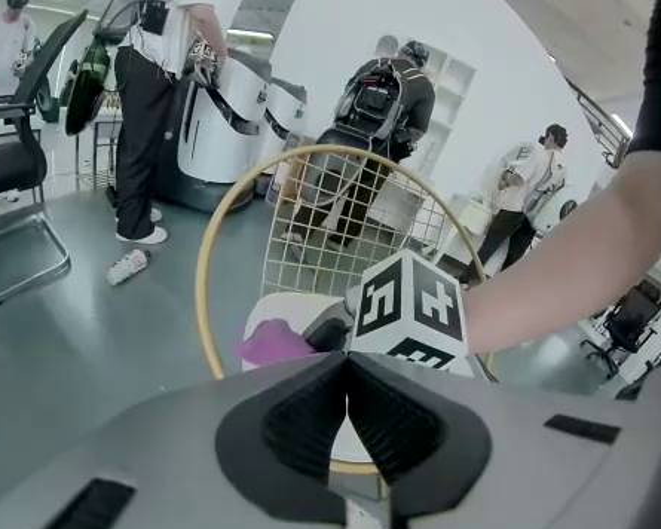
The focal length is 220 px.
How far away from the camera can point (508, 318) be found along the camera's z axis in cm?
17.3

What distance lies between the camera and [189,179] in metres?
1.257

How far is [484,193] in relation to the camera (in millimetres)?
1954

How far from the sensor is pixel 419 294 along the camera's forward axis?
146 mm

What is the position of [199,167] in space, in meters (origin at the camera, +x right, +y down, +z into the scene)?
(-0.831, -0.594, 1.232)

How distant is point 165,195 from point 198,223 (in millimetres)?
360

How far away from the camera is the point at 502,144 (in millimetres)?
1704

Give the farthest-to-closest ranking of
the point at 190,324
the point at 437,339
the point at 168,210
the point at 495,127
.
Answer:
the point at 495,127
the point at 168,210
the point at 190,324
the point at 437,339

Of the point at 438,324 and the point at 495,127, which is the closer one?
the point at 438,324

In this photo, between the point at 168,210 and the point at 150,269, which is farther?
the point at 168,210

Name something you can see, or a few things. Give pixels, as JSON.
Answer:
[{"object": "bottle", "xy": [128, 268]}]

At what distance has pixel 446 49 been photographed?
1.431 meters

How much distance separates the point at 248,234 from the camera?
1456mm

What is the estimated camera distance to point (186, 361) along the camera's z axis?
679 millimetres

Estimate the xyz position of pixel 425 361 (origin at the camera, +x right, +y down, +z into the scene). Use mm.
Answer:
(65, 69, 143)

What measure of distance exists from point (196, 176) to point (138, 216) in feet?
1.547

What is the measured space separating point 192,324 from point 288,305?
0.638 metres

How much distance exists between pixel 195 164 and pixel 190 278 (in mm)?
762
